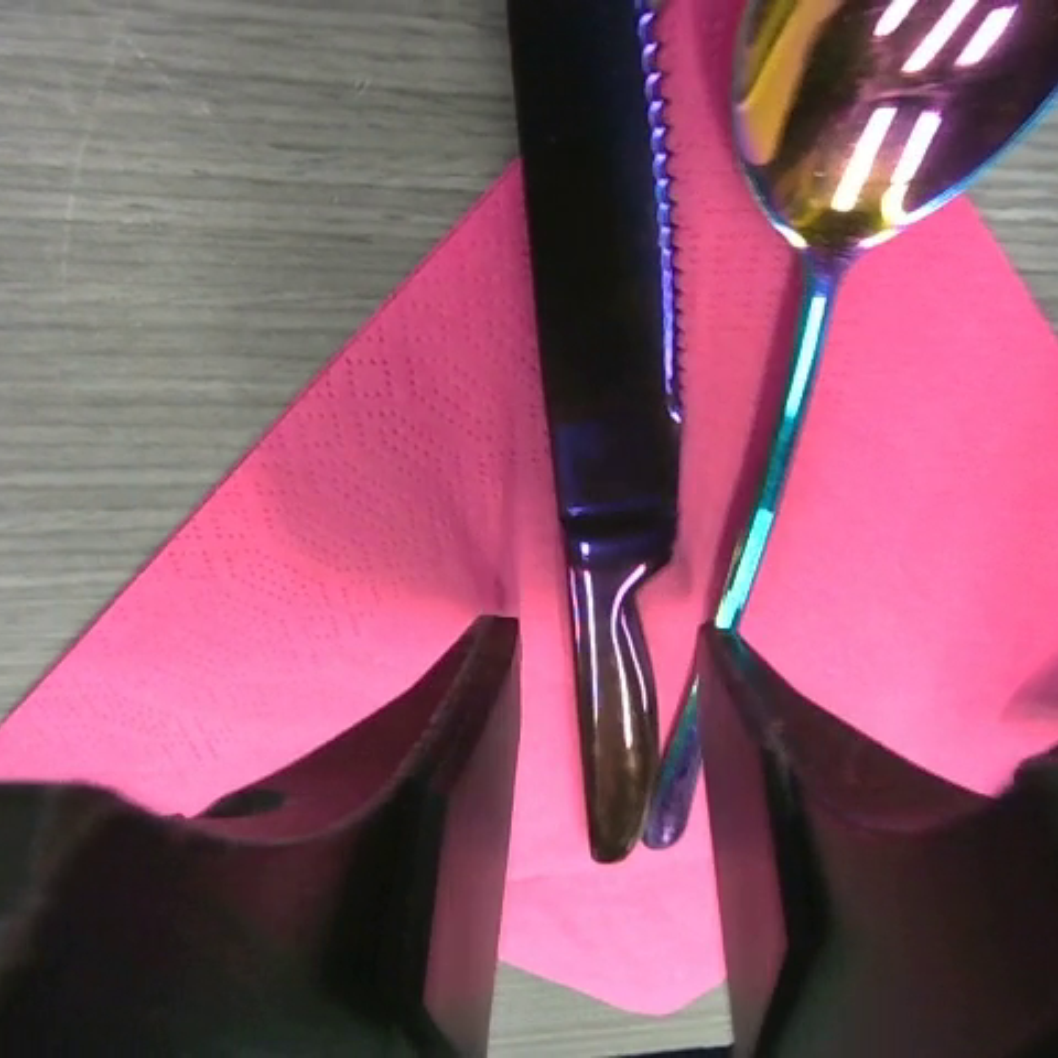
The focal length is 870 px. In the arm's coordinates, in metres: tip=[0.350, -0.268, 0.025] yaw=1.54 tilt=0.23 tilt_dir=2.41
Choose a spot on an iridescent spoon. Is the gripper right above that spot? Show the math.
Iridescent spoon: pixel (873, 104)
Going straight down, the gripper lands at: (603, 613)
Gap right in the image ~ 0.030 m
Gap up in the image ~ 0.085 m
Image right, in the arm's axes = (cos(yaw), sin(yaw)) = (cos(1.54), sin(1.54)) = (0.031, 1.000)
Image up, in the arm's axes = (-sin(yaw), cos(yaw)) = (-1.000, 0.031)
Move = gap right * image right + gap up * image up = 0.030 * (0.031, 1.000) + 0.085 * (-1.000, 0.031) = (-0.084, 0.033) m
New position = tip + move = (0.350, -0.268) + (-0.084, 0.033) = (0.266, -0.235) m
Length of the move = sqrt((-0.084)**2 + 0.033**2) = 0.090 m
Lined up (within 0.02 m)? 0.090 >= 0.02, so no
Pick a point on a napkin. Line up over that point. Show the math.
Napkin: pixel (981, 589)
Going straight down, the gripper lands at: (603, 613)
Gap right in the image ~ 0.074 m
Gap up in the image ~ -0.007 m, ignoring height (the point only appears above the landing spot because of the viewpoint)
Image right, in the arm's axes = (cos(yaw), sin(yaw)) = (cos(1.54), sin(1.54)) = (0.031, 1.000)
Image up, in the arm's axes = (-sin(yaw), cos(yaw)) = (-1.000, 0.031)
Move = gap right * image right + gap up * image up = 0.074 * (0.031, 1.000) + (-0.007) * (-1.000, 0.031) = (0.009, 0.074) m
New position = tip + move = (0.350, -0.268) + (0.009, 0.074) = (0.359, -0.194) m
Length of the move = sqrt(0.009**2 + 0.074**2) = 0.075 m
Lined up before the move (within 0.02 m)? 0.075 >= 0.02, so no
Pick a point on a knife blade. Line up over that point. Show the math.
Knife blade: pixel (589, 104)
Going straight down, the gripper lands at: (603, 613)
Gap right in the image ~ -0.001 m
Gap up in the image ~ 0.084 m
Image right, in the arm's axes = (cos(yaw), sin(yaw)) = (cos(1.54), sin(1.54)) = (0.031, 1.000)
Image up, in the arm's axes = (-sin(yaw), cos(yaw)) = (-1.000, 0.031)
Move = gap right * image right + gap up * image up = -0.001 * (0.031, 1.000) + 0.084 * (-1.000, 0.031) = (-0.084, 0.002) m
New position = tip + move = (0.350, -0.268) + (-0.084, 0.002) = (0.266, -0.266) m
Length of the move = sqrt((-0.084)**2 + 0.002**2) = 0.084 m
Lined up before the move (within 0.02 m)? 0.084 >= 0.02, so no
